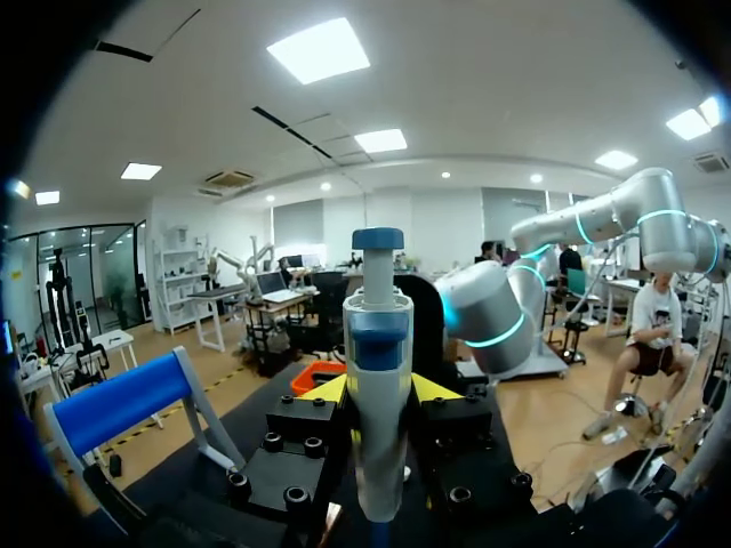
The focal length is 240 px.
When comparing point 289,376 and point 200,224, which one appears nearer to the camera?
point 289,376

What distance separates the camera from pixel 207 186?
341.0 cm

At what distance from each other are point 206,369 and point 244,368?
0.51m

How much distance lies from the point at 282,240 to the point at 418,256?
351.5cm

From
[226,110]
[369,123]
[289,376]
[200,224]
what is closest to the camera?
[289,376]

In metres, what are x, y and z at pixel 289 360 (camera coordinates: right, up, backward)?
(-0.958, -0.819, -2.450)

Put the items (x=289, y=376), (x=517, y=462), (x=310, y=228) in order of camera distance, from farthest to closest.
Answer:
(x=310, y=228) → (x=517, y=462) → (x=289, y=376)

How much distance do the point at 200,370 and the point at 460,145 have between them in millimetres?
4407

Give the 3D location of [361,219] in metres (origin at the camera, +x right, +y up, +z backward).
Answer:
(-0.361, 1.521, -5.467)

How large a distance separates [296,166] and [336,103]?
1889mm

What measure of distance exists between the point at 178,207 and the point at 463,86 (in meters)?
5.05

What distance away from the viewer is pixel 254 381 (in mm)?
1990

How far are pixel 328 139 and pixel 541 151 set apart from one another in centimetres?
303.0

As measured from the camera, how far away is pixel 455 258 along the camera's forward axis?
5047 mm

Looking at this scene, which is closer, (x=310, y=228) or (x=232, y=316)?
(x=232, y=316)

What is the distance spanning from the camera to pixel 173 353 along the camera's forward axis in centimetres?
26.8

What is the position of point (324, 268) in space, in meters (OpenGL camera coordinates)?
(-1.208, 0.385, -5.535)

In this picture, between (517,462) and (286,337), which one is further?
(286,337)

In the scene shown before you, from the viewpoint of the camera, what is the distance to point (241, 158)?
2.68m

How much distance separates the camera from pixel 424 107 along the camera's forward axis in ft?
6.47

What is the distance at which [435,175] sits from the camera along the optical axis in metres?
4.11

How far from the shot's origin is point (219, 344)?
2.61m

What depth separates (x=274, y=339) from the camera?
8.174 feet
